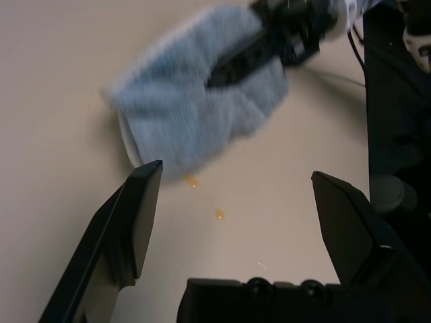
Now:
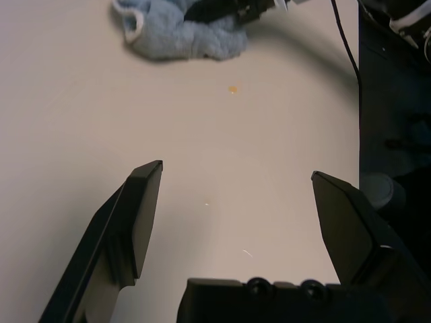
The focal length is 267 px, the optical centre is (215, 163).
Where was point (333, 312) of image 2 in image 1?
on the gripper
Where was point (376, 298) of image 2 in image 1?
on the gripper
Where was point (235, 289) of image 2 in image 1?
on the gripper
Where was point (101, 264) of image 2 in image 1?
on the gripper
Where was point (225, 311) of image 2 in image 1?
on the gripper
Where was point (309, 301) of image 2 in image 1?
on the gripper
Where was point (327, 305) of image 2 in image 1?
on the gripper
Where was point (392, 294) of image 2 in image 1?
on the gripper
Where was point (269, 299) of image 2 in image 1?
on the gripper
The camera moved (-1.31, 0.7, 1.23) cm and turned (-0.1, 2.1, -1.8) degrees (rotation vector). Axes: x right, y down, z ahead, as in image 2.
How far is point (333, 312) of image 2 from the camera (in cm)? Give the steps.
In image 1: it moves with the camera, so can't triangulate
Depth ≈ 5.6 cm
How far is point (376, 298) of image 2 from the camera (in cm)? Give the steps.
In image 1: it moves with the camera, so can't triangulate
Depth ≈ 5.9 cm
